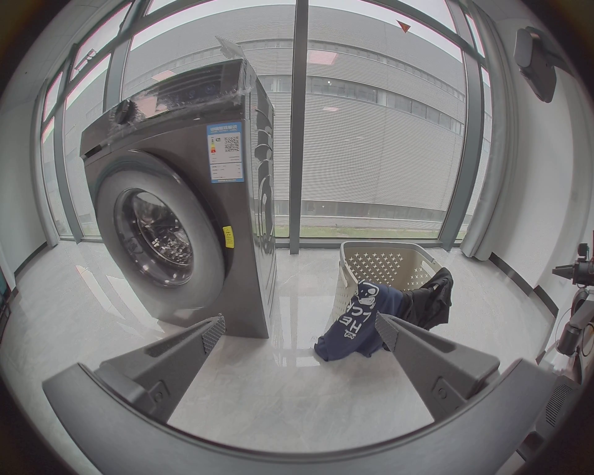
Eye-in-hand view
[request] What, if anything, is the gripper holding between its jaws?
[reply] The gripper's jaws are open and are not holding anything.
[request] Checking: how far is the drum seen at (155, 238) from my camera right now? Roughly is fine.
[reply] 435mm
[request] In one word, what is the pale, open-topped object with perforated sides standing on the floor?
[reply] Basket
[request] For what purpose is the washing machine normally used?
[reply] It is normally used for cleaning clothes and other fabrics.
